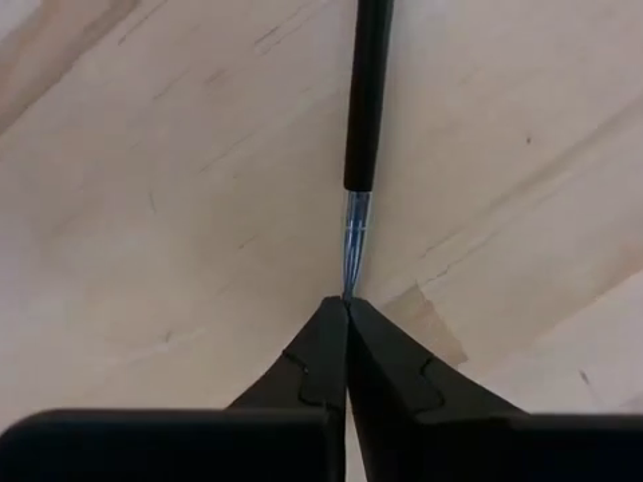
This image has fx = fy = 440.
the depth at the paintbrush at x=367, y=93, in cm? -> 8.1 cm.
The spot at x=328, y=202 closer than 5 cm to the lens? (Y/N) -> N.
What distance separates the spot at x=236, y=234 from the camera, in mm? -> 92 mm.
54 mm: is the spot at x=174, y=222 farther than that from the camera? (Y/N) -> Y.
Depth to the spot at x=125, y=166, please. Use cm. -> 8.2 cm.
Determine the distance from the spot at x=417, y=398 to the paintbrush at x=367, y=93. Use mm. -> 54 mm.
